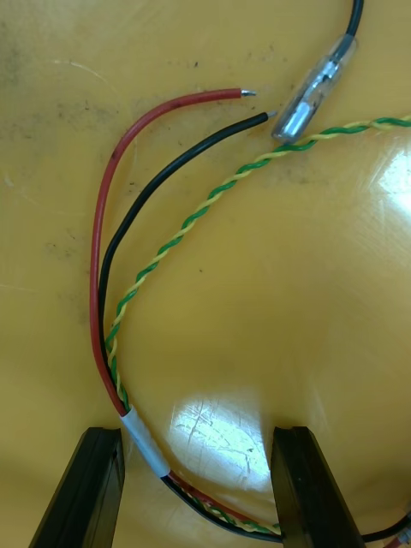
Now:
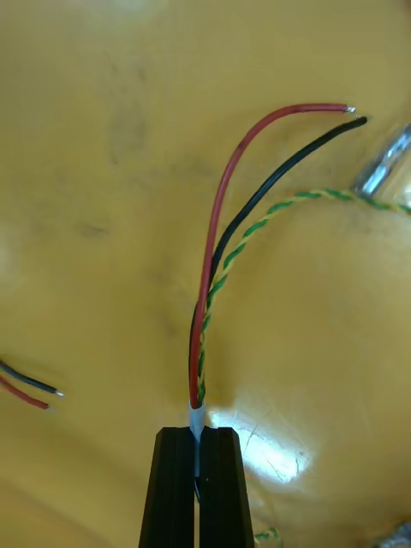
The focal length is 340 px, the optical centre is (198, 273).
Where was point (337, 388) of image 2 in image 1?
[283, 372]
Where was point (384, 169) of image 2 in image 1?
[307, 106]
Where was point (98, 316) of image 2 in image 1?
out of view
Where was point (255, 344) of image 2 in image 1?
[184, 327]
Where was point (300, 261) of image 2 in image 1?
[225, 226]
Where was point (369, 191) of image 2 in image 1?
[292, 133]
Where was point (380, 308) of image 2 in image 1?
[322, 277]
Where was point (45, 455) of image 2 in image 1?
out of view
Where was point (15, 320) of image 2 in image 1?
out of view
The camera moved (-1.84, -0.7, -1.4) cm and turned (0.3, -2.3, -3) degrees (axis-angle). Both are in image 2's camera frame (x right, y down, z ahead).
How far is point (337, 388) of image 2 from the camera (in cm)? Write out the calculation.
Same point in image 1: (283, 372)
Lens distortion: small
Without the rotation = (283, 372) rotated by (-0.3, 2.3, 3) degrees = (292, 380)
Shift in x = 292 - 337 = -45 px
Pixels from centre = 292 - 198 = 94 px
Depth = (focal length × move right - pixels from centre × move ahead) / shift = (340 × (-1.84) - 94 × (-1.4)) / (-45) = (-625.6 - (-131.6)) / (-45) = -494 / (-45) = 11.0 cm
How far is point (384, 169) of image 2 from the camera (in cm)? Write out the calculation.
Same point in image 1: (307, 106)
Lens distortion: small
Without the rotation = (307, 106) rotated by (-0.3, 2.3, 3) degrees = (331, 112)
Shift in y = 112 - 169 = -57 px
Pixels from centre = 112 - 273 = -161 px
Depth = (focal length × move down - pixels from centre × move ahead) / shift = (340 × (-0.7) - (-161) × (-1.4)) / (-57) = (-238 - 225.4) / (-57) = -463.4 / (-57) = 8.1 cm
